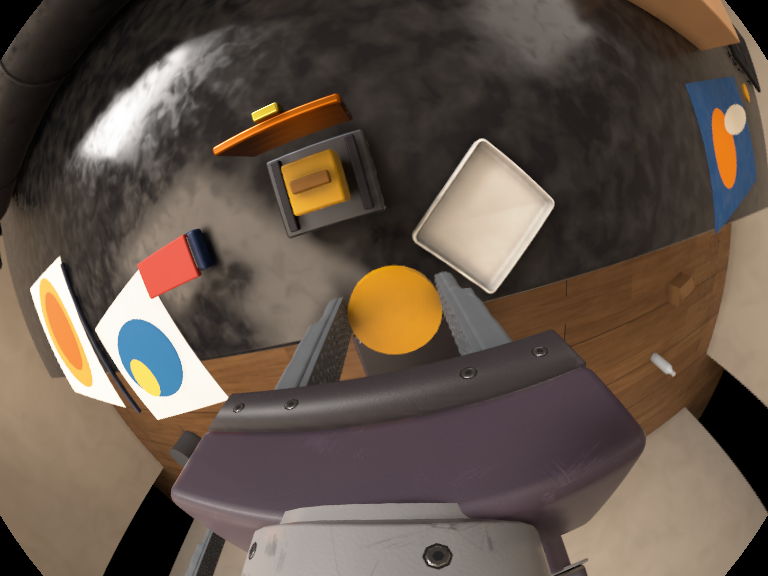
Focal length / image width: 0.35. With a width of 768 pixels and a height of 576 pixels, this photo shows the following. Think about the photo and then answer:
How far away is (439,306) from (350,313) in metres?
0.06

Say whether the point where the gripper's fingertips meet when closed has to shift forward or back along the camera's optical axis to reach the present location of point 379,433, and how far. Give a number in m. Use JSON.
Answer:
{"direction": "back", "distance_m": 0.133}

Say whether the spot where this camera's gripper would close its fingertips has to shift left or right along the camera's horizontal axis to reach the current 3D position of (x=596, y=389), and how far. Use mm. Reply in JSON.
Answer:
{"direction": "right", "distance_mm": 40}

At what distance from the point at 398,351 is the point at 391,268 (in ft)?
0.20

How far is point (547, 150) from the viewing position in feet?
0.84

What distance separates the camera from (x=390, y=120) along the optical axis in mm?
256

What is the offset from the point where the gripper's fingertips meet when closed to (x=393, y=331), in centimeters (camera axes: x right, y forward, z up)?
(0.1, -0.1, -2.1)

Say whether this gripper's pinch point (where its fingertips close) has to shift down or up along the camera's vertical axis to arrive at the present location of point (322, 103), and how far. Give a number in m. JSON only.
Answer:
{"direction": "up", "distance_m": 0.126}

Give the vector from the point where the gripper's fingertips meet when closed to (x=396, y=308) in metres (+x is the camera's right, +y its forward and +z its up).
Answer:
(0.002, -0.007, -0.004)

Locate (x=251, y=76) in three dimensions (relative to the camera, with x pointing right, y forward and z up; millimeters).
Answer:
(-164, 232, 262)

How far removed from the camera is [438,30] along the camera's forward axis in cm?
21.0

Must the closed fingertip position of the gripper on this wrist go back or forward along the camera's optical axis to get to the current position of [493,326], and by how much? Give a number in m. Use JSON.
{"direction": "back", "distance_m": 0.086}

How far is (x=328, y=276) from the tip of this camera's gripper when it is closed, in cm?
15.4

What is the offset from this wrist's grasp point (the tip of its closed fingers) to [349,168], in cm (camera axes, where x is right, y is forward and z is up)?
(-4.0, 6.3, 12.8)

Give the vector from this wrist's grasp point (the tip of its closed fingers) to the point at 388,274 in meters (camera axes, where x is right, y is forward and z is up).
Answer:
(-0.003, -0.015, 0.018)

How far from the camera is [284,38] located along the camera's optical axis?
0.21 metres

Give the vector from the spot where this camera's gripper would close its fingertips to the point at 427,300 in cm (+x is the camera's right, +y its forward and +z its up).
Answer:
(2.3, -1.0, 0.1)

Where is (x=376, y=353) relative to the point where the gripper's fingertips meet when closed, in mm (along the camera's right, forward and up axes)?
(-33, 751, -223)

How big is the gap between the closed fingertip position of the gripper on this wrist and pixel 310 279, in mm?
167

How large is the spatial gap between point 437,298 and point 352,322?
0.06 metres
